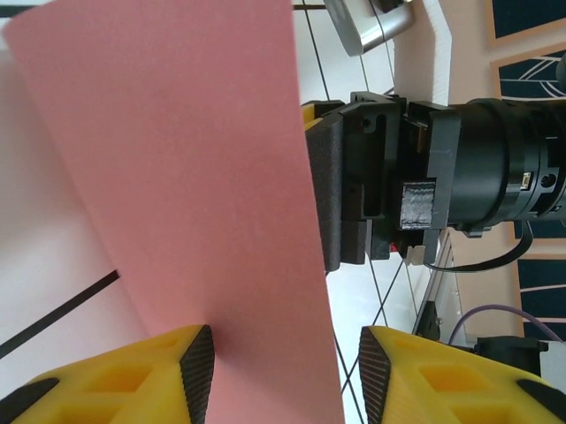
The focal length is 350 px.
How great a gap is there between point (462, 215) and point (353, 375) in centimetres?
22.0

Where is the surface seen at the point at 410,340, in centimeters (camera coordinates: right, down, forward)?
(2.9, 2.9, 7.9)

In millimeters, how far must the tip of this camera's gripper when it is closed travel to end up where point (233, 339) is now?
16

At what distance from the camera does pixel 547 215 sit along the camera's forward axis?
155 mm

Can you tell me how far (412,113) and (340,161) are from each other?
0.04 m

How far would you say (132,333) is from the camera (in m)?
0.15

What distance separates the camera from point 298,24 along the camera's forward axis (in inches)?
10.73

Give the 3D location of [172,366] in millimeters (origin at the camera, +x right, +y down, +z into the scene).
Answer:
(-21, 30, 68)

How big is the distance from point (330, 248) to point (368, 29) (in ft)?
0.28

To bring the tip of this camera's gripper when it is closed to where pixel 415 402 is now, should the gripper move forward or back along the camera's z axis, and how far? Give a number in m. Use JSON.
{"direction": "back", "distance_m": 0.035}

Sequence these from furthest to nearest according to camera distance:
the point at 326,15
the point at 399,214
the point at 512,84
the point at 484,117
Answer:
the point at 512,84 → the point at 326,15 → the point at 484,117 → the point at 399,214

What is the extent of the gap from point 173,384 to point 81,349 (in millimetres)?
89

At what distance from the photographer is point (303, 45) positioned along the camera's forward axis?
277mm

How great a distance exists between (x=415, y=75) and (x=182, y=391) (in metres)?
0.14

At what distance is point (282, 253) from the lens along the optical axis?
80 mm

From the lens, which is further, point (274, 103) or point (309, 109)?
point (309, 109)

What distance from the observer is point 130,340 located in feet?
0.48

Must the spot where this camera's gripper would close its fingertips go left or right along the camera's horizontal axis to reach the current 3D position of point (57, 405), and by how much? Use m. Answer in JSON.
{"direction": "left", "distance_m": 0.038}

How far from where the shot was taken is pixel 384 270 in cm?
39.5

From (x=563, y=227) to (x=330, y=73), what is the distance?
1.795ft

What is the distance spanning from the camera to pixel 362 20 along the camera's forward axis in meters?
0.13

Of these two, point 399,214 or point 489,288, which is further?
point 489,288

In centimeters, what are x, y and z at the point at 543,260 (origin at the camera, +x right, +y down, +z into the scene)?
(48.1, 8.5, 63.6)

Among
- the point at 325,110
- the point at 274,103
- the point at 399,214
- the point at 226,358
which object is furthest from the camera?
the point at 325,110

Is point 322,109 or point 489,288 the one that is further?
point 489,288

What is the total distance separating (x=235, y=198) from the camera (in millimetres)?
81

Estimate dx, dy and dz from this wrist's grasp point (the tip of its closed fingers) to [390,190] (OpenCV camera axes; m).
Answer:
(0.039, -0.043, 0.036)
